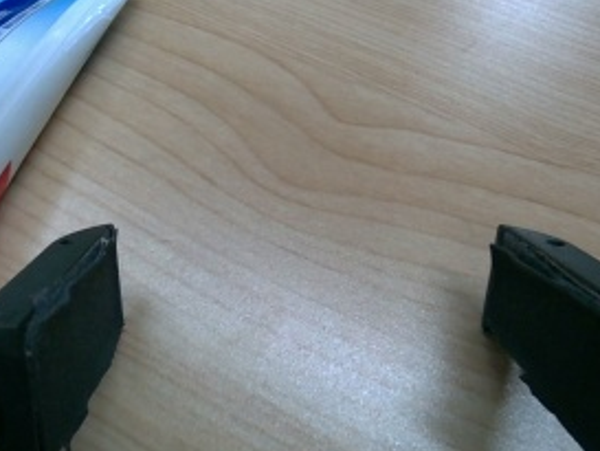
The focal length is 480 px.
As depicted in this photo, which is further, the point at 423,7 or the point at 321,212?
the point at 423,7

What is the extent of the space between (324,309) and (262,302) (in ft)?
0.045

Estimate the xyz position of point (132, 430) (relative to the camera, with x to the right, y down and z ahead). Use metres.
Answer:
(-0.033, 0.041, 0.092)

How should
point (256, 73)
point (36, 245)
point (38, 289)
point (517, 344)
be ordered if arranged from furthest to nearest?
point (256, 73) > point (36, 245) > point (517, 344) > point (38, 289)

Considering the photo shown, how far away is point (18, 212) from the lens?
0.370ft

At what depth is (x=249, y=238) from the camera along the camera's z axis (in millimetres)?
114

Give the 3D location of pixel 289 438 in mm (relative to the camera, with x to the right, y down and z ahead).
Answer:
(-2, 42, 94)

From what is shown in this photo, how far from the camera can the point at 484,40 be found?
0.496ft

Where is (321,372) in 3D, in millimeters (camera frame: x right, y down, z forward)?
(4, 31, 100)

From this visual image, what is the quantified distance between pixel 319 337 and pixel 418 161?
0.178 ft

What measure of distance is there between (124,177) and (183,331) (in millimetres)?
44

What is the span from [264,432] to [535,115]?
0.110 meters

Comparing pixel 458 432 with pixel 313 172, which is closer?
pixel 458 432

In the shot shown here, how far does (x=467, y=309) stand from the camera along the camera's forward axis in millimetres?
109

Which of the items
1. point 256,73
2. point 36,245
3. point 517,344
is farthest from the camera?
point 256,73

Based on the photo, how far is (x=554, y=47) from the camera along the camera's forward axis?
0.151 m

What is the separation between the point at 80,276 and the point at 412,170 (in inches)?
3.43

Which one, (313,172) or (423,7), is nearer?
(313,172)

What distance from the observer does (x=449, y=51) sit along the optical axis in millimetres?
148

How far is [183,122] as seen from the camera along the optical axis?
0.424 feet

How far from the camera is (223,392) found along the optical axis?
97 millimetres

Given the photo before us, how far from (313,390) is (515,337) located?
0.130 ft

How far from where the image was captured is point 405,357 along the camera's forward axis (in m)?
0.103
